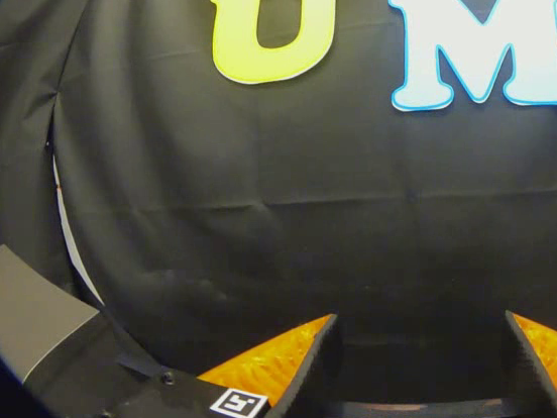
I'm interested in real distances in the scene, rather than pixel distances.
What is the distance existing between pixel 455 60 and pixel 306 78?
28.2 cm

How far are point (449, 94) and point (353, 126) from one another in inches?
7.23

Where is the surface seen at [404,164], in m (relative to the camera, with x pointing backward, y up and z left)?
(-0.539, 0.091, -0.216)

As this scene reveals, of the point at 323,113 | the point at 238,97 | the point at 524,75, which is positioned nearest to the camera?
the point at 524,75

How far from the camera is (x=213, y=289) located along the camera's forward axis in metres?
0.78

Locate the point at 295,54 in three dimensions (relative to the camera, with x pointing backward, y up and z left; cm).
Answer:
(-59.6, 34.4, -0.6)

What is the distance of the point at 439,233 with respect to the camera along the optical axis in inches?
21.19

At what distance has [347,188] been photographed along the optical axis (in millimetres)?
598

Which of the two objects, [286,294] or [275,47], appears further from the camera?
[286,294]

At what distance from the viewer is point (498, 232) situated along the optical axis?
1.595 feet

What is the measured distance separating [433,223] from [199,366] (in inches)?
32.39

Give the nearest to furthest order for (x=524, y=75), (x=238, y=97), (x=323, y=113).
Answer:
(x=524, y=75) → (x=323, y=113) → (x=238, y=97)

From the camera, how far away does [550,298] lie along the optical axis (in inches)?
18.53

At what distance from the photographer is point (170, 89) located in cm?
69.6

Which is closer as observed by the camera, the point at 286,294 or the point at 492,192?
the point at 492,192

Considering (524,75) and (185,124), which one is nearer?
(524,75)

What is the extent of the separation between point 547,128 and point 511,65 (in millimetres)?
147

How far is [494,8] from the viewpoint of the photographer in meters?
0.39

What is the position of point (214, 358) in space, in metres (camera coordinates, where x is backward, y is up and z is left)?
(-0.856, -0.472, 0.232)

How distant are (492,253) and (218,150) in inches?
23.45

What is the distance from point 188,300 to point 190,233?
0.20 m

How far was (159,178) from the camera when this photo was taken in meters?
0.75

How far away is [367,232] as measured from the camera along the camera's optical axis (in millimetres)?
601
